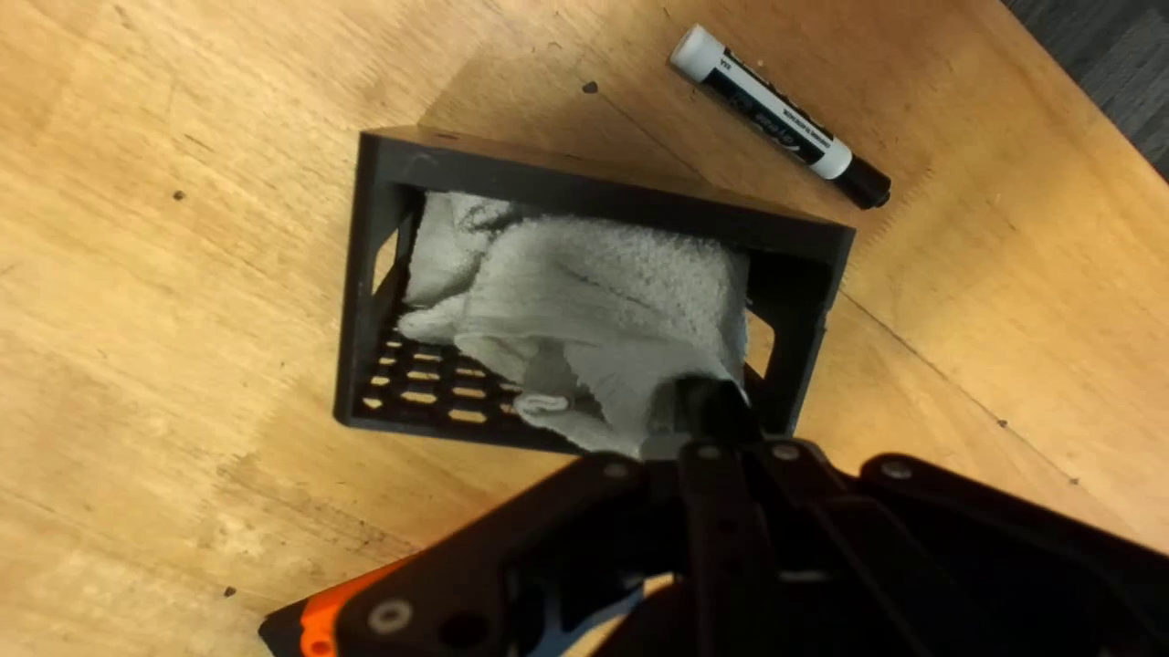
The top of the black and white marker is 0.7 inches above the tabletop.
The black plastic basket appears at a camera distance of 8.2 inches.
